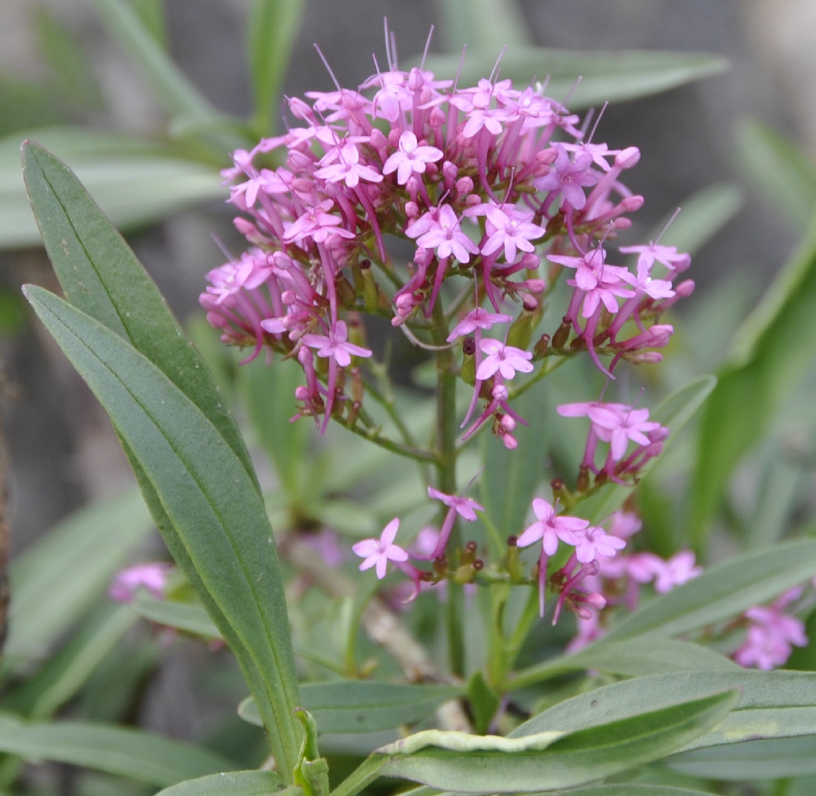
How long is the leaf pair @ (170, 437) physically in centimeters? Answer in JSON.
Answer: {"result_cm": 9.0}
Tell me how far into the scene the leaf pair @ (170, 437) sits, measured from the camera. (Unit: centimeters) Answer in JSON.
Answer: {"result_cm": 17.1}
